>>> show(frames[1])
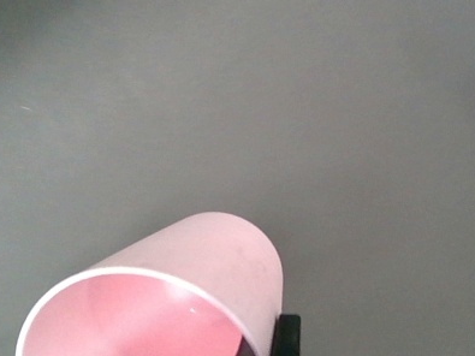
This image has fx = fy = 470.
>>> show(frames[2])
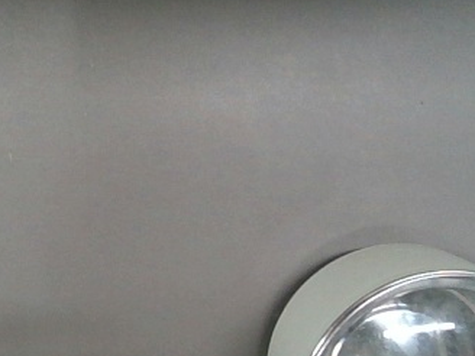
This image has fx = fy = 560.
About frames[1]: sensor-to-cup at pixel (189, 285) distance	0.127 m.
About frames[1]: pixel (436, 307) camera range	0.593 m.
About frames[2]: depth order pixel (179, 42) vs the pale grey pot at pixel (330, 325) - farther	Pixel (179, 42).
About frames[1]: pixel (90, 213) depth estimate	0.640 m.
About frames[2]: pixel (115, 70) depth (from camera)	0.544 m.
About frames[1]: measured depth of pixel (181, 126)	0.573 m.
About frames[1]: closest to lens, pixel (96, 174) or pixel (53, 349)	Pixel (53, 349).
